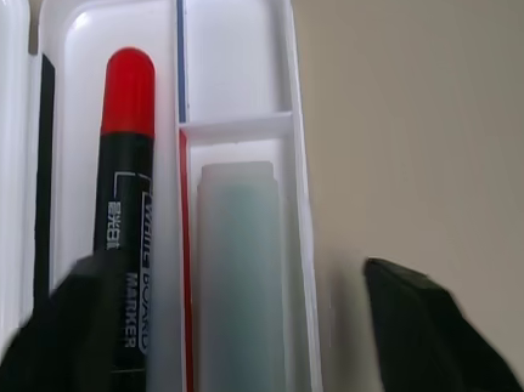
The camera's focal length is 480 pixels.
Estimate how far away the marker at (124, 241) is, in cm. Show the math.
Actual size ≈ 1.8 cm
Opposite edges: (94, 241), (151, 242)
Size in the image = sqrt((151 - 94)^2 + (242 - 241)^2) = 57 px
Distance from the camera = focal length * actual size / size in the image = 480 * 1.8 / 57 = 15.2 cm
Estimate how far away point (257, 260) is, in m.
0.148
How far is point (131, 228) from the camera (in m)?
0.148
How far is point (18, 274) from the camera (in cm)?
15.2
